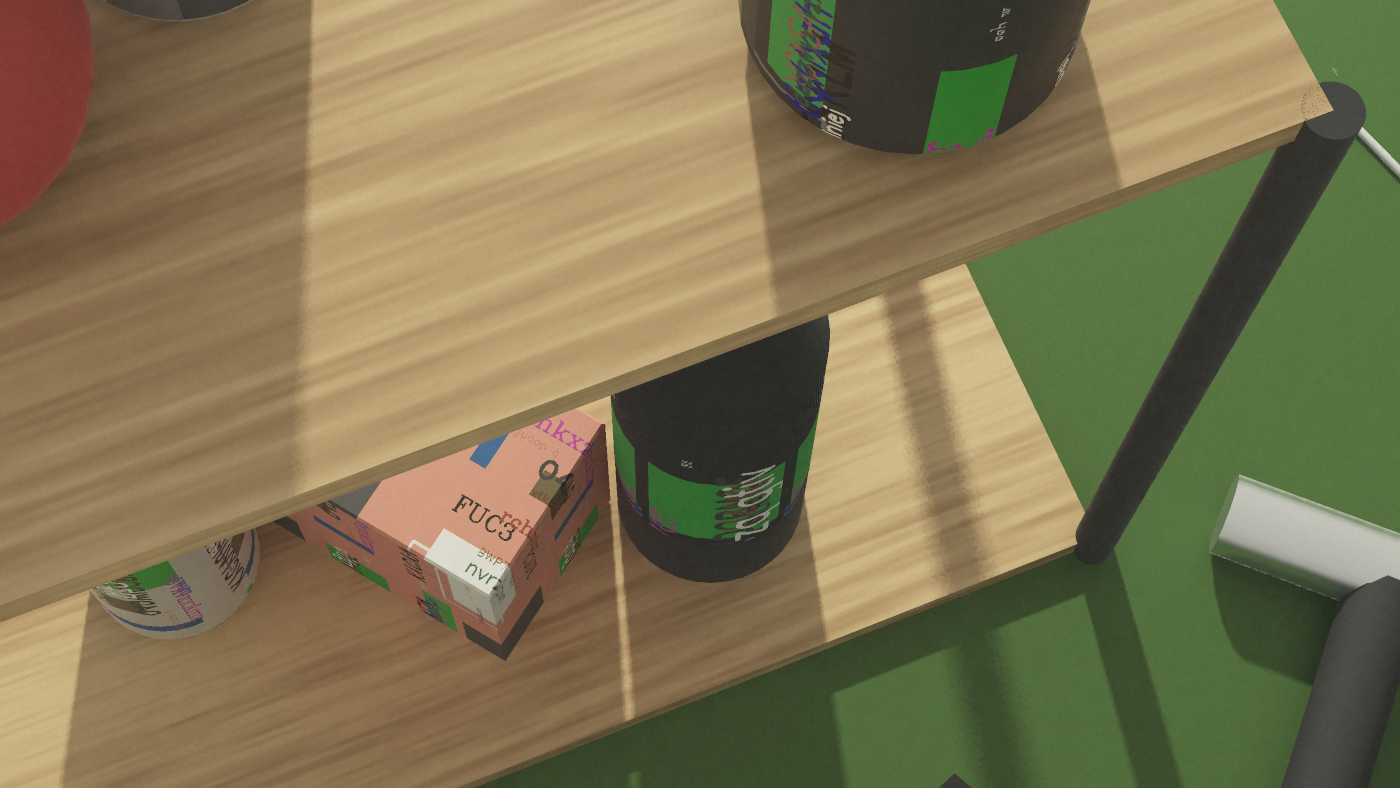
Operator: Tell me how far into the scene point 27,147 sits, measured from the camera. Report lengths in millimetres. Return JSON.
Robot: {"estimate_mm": 449}
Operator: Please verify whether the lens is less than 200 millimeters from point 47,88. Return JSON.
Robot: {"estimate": false}
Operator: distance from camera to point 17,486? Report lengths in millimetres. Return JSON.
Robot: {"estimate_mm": 470}
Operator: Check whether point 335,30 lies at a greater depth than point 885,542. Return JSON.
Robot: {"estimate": false}
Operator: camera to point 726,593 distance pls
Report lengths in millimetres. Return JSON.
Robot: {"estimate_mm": 772}
